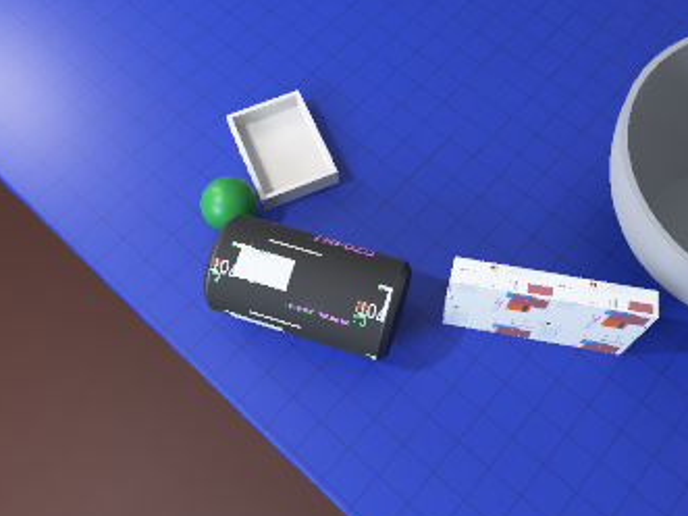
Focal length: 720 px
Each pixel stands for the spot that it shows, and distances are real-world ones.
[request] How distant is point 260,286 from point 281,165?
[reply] around 13 cm
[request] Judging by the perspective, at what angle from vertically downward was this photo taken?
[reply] around 24 deg
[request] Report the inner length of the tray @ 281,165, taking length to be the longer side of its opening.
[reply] around 7 cm
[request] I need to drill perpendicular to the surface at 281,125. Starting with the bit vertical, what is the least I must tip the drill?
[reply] around 0 deg
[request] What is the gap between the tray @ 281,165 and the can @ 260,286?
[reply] around 3 cm
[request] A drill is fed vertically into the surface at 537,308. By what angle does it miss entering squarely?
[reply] around 90 deg
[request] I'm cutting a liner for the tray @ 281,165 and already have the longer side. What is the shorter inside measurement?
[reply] around 5 cm
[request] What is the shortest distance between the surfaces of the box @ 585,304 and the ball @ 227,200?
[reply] around 15 cm
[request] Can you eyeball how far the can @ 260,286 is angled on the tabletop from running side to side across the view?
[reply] around 19 deg
